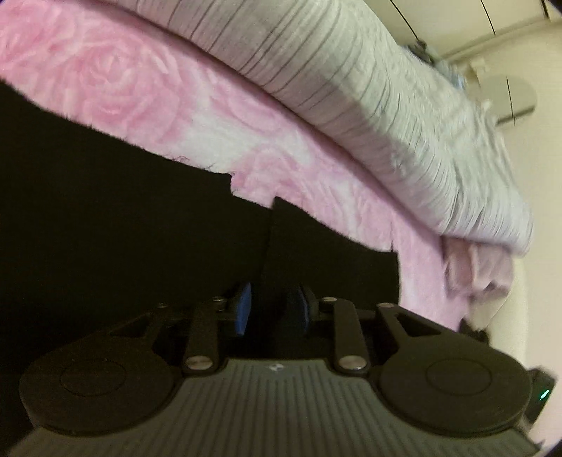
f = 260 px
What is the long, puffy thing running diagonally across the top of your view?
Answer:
A rolled-up pale duvet
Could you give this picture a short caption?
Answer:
Dark cloth on a pink bed
Straight-line distance, the striped duvet at 439,147 to the spot at 307,425 (centimeters)? Reply in plain English.
Answer:
41.8 centimeters
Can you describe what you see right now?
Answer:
I see dark fabric lying on a pink patterned sheet, with a pale, ribbed-looking roll of bedding behind it and my black gripper at the bottom.
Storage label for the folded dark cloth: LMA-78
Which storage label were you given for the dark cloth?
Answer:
LMA-78
